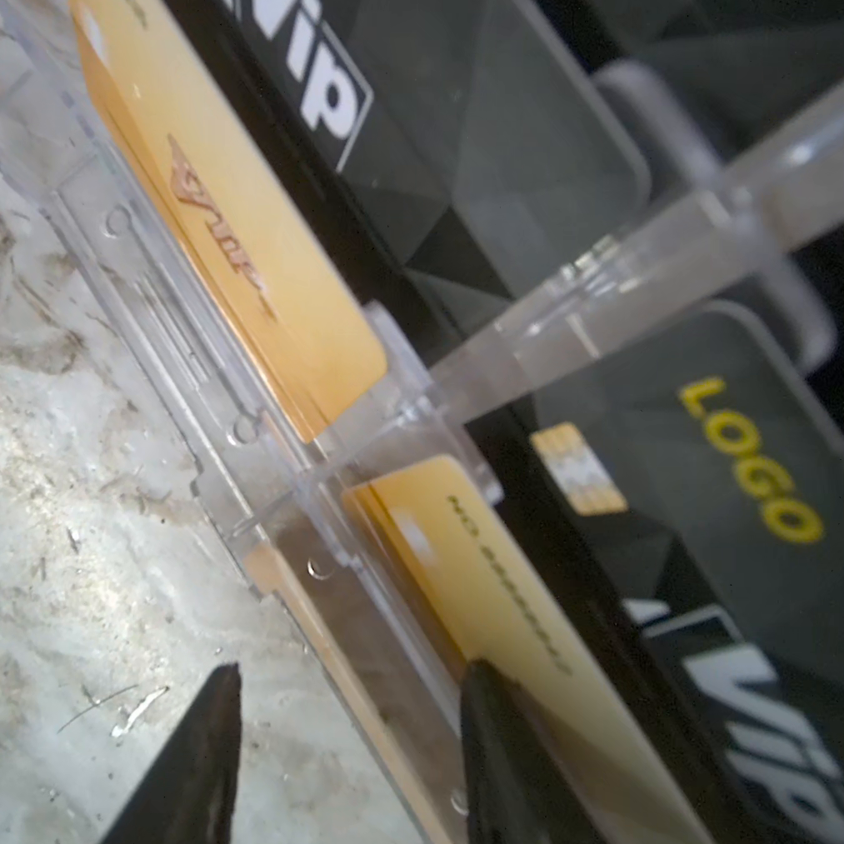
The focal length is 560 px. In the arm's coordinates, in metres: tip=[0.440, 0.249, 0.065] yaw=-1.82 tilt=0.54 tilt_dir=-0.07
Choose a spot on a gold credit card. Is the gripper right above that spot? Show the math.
Gold credit card: at (288, 305)
Spot straight below the gripper: (374, 609)
Gap right in the picture ≈ -0.010 m
Gap up in the picture ≈ 0.059 m
Picture right, in the arm's axes = (cos(yaw), sin(yaw)) = (cos(-1.82), sin(-1.82)) = (-0.247, -0.969)
Picture up, in the arm's axes = (-sin(yaw), cos(yaw)) = (0.969, -0.247)
Move = gap right × picture right + gap up × picture up = -0.010 × (-0.247, -0.969) + 0.059 × (0.969, -0.247) = (0.060, -0.005) m
Goal = tip + move = (0.440, 0.249) + (0.060, -0.005) = (0.500, 0.244) m
Length of the move = √(0.060² + (-0.005)²) = 0.060 m
Lined up (within 0.02 m)? 0.060 ≥ 0.02, so no
